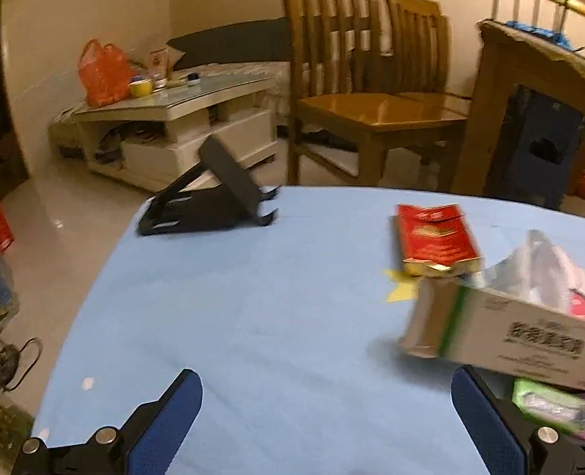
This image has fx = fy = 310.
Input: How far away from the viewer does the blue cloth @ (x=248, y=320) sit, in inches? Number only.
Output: 8.2
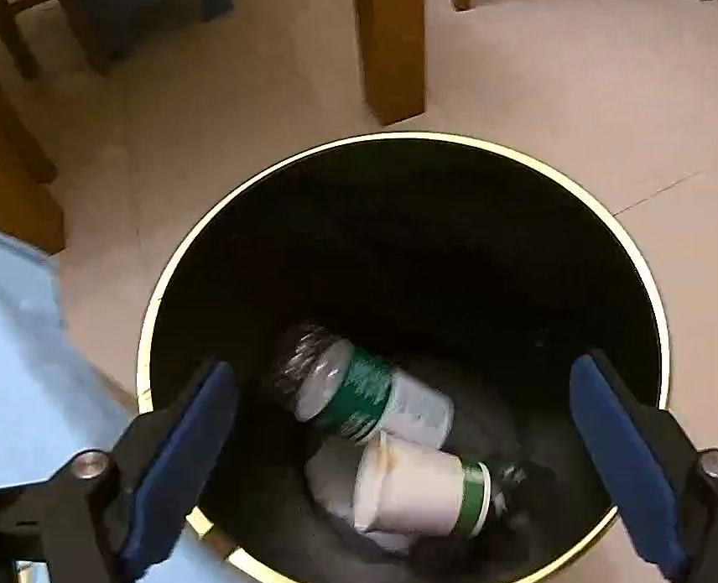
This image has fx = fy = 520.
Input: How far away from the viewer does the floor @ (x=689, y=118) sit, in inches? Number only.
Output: 33.1
